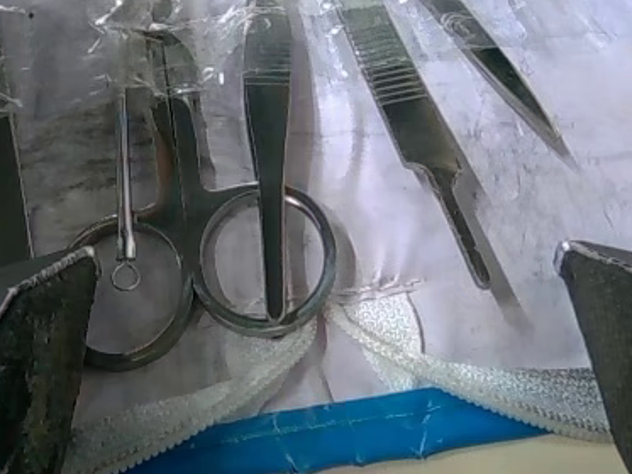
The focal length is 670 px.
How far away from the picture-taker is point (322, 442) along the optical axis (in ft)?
0.32

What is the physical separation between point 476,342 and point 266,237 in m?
0.04

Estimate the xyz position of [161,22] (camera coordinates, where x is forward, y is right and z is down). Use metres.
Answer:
(0.136, -0.032, -0.045)

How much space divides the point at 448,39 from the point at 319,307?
0.228ft

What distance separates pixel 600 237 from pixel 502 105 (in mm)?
32

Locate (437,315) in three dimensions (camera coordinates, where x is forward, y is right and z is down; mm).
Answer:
(108, 19, 13)

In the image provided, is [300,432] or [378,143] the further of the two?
[378,143]

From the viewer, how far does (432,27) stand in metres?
0.14

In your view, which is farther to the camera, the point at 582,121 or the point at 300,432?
the point at 582,121

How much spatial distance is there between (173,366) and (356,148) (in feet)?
0.17

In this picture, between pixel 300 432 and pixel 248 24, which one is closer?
pixel 300 432

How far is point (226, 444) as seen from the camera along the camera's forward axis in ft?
0.32

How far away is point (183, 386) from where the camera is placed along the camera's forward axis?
9.9 cm

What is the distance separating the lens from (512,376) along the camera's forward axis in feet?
0.34

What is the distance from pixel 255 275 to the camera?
10.9cm

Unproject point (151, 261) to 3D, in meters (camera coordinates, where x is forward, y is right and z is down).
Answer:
(0.109, -0.027, 0.004)

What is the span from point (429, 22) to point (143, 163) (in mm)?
70

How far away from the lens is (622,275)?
8.6 cm

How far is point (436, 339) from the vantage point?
10.6cm

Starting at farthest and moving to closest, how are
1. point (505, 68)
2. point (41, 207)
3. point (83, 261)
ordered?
point (505, 68) > point (41, 207) > point (83, 261)

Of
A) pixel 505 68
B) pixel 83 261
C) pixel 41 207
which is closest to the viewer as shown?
pixel 83 261

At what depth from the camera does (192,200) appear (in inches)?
4.51

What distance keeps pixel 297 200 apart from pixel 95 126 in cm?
4.1
